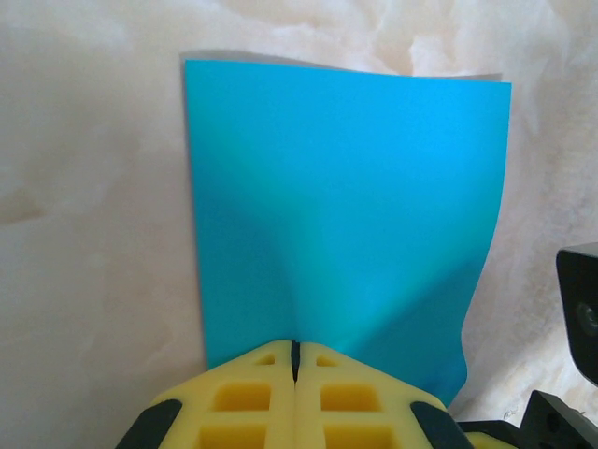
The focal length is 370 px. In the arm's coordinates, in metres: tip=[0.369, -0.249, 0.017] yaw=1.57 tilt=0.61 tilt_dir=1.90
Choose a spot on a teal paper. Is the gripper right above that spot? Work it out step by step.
Teal paper: pixel (348, 187)
Where the gripper would land: (290, 356)
Gap right in the picture ≈ 0.016 m
Gap up in the picture ≈ 0.043 m
Picture right, in the arm's axes = (cos(yaw), sin(yaw)) = (cos(1.57), sin(1.57)) = (0.001, 1.000)
Picture up, in the arm's axes = (-sin(yaw), cos(yaw)) = (-1.000, 0.001)
Move = gap right × picture right + gap up × picture up = 0.016 × (0.001, 1.000) + 0.043 × (-1.000, 0.001) = (-0.043, 0.016) m
New position = tip + move = (0.369, -0.249) + (-0.043, 0.016) = (0.326, -0.233) m
Length of the move = √((-0.043)² + 0.016²) = 0.046 m
Lined up (within 0.02 m)? 0.046 ≥ 0.02, so no
